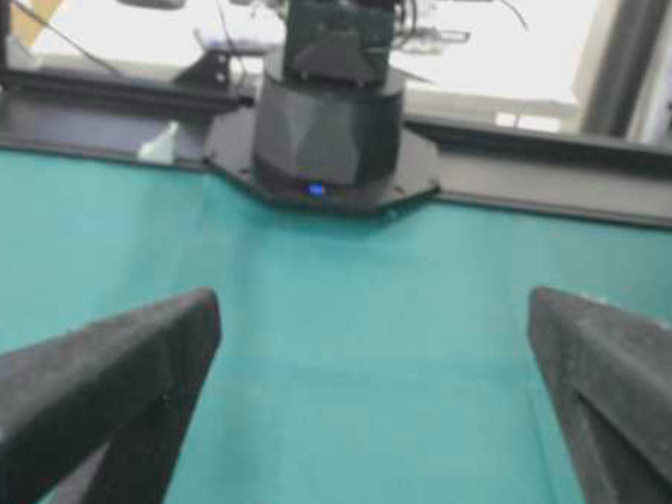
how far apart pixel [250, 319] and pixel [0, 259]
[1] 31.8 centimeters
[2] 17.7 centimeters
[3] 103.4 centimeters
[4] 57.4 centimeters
2
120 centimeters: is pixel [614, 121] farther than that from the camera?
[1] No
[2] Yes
2
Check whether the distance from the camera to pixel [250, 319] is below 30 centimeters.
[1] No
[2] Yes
1
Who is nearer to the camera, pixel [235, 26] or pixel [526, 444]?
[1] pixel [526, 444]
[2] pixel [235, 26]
1
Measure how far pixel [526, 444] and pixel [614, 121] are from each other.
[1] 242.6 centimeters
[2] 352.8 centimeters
1
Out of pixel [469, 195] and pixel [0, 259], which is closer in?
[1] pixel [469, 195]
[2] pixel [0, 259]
2
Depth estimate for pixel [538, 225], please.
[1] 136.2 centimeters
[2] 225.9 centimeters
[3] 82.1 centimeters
3
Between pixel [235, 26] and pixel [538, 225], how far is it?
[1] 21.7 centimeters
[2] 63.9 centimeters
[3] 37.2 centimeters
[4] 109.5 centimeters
2
